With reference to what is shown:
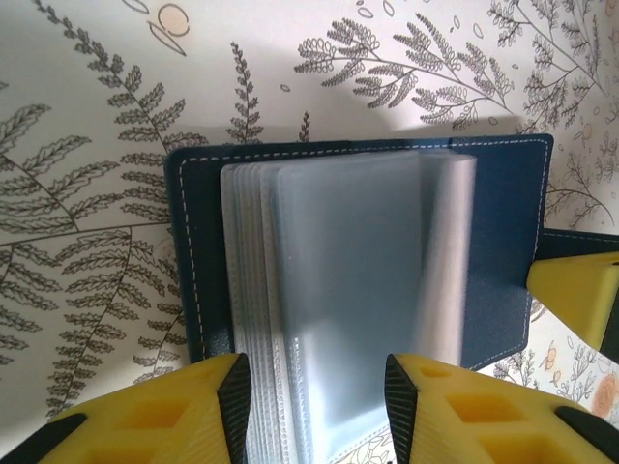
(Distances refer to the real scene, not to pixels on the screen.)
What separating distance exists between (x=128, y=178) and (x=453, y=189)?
0.317 ft

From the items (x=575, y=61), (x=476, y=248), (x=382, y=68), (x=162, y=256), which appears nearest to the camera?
(x=162, y=256)

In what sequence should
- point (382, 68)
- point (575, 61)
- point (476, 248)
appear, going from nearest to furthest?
point (382, 68) → point (476, 248) → point (575, 61)

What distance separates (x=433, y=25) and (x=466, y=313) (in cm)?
11.3

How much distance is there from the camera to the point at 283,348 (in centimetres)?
10.0

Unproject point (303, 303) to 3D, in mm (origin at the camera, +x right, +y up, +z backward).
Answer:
(-3, -18, -99)

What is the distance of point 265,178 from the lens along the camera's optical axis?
90 mm

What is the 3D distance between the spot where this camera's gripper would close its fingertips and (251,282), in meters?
0.028

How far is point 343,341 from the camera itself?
0.353 ft

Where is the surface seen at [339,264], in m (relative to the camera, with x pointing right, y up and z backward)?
(0.007, -0.009, -0.104)

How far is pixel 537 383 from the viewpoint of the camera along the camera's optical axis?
0.733 feet

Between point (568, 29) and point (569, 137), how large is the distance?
0.173 feet

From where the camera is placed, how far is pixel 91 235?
9.1 centimetres

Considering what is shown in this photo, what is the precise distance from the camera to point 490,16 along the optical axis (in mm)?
153

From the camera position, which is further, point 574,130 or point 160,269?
point 574,130

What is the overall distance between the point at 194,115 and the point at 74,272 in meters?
0.049

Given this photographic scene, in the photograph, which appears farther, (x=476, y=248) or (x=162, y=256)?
(x=476, y=248)

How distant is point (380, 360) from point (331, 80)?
0.089 meters

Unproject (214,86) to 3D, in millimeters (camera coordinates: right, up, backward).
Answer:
(-26, 39, -101)

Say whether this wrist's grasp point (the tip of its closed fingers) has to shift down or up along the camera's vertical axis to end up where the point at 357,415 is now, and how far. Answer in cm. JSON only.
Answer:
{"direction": "down", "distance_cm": 2.1}

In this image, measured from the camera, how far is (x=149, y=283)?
10.0 cm

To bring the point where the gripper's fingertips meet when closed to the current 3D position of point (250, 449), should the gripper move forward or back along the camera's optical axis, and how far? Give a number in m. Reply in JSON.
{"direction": "forward", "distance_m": 0.019}

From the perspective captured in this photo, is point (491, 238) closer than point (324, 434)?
No

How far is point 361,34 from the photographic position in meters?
0.122

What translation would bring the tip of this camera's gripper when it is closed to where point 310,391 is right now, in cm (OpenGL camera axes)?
(-0.2, -1.0, -1.1)

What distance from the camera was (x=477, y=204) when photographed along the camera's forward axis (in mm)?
148
